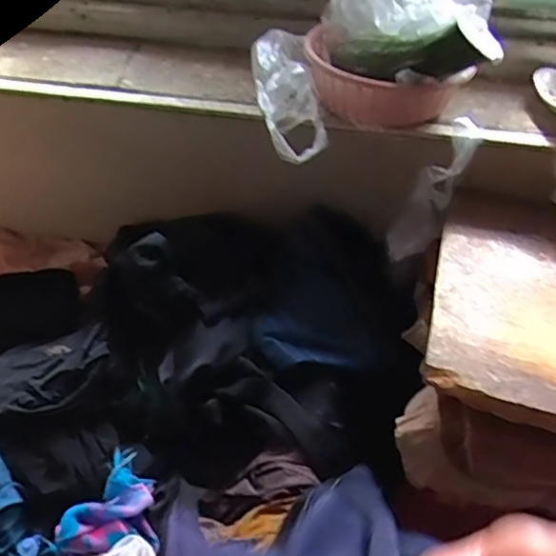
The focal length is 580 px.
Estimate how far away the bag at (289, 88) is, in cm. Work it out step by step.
Opposite edges: (270, 29), (303, 162)
Real size: about 21.5 cm
Apparent size = sqrt((303 - 270)^2 + (162 - 29)^2) = 137 px
Depth = focal length * real size / apparent size = 580 * 21.5 / 137 = 91.0 cm
